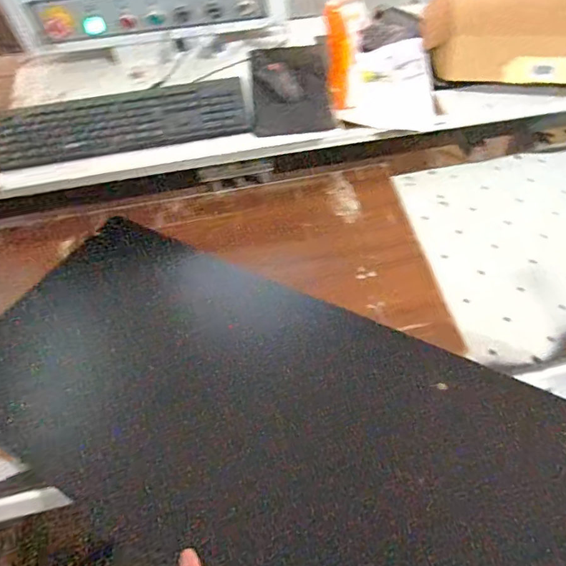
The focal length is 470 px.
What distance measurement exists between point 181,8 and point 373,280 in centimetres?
61.7

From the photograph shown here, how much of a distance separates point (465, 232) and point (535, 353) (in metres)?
0.27

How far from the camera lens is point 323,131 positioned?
33.63 inches

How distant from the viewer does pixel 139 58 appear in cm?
95.4

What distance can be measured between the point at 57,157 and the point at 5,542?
117.4 cm

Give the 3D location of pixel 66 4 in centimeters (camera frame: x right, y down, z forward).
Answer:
(-38.3, -49.9, 85.5)

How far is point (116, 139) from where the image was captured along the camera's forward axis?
860mm

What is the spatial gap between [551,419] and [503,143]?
0.98 metres

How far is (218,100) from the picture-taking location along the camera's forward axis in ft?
2.84

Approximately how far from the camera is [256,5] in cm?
87.9

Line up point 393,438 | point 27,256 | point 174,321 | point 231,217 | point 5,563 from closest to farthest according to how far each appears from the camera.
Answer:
point 393,438
point 174,321
point 231,217
point 27,256
point 5,563

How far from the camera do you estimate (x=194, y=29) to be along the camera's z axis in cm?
89.9

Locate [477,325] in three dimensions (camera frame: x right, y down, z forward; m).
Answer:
(0.319, 0.068, 0.752)

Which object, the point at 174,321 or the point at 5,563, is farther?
the point at 5,563

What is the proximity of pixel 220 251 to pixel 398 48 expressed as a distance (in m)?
0.57

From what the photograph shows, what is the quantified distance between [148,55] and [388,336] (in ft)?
2.40

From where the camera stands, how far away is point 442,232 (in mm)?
872

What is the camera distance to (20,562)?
4.788ft

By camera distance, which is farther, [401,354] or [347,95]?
[347,95]

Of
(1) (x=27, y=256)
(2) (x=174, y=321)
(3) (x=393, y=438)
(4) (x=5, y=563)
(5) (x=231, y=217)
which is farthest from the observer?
(4) (x=5, y=563)

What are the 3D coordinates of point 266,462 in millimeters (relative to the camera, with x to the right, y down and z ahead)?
(-20, 250, 686)

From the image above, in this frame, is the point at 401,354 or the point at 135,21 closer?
the point at 401,354

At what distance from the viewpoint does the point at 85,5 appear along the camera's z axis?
86.4cm
